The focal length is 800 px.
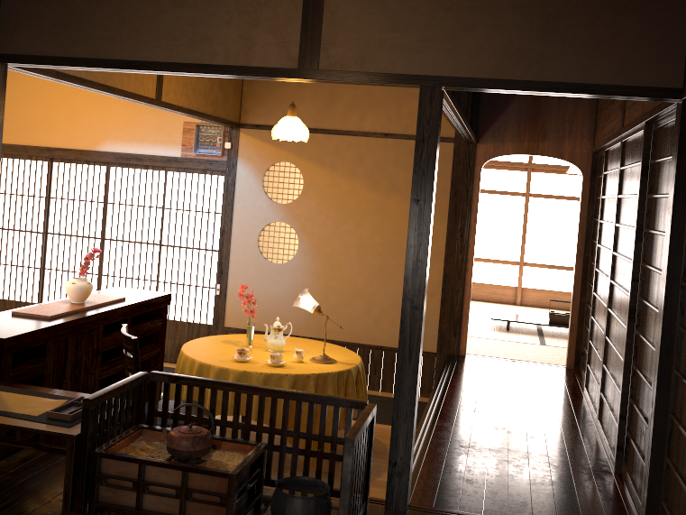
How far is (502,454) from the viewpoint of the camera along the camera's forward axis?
4.83 m

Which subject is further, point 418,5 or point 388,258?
point 388,258

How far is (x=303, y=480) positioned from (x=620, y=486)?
1.87 meters

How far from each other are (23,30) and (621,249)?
12.5ft

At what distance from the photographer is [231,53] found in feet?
12.7

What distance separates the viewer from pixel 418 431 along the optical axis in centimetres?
513

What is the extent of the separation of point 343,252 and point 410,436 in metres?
4.10

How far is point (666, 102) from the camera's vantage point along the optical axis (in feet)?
12.6

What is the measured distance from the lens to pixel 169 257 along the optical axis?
10.1 metres

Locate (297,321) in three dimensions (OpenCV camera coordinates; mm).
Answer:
(-454, 628, 7958)

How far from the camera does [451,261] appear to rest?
24.9 feet

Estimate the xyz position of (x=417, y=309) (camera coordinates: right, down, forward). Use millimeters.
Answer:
(351, 243, 3775)

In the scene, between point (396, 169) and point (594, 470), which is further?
point (396, 169)

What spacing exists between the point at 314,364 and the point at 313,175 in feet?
8.88

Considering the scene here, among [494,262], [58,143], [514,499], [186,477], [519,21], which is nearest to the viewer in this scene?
[186,477]

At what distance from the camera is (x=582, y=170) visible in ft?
24.0

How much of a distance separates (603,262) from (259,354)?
105 inches

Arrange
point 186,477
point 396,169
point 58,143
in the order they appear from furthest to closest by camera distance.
1. point 58,143
2. point 396,169
3. point 186,477

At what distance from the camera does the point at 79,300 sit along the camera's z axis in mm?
5520

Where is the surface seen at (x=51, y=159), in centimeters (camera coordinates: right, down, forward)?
(-310, -105, 844)

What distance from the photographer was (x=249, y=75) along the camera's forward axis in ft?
12.7

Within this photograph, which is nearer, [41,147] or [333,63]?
[333,63]

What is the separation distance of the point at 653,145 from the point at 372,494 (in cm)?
274
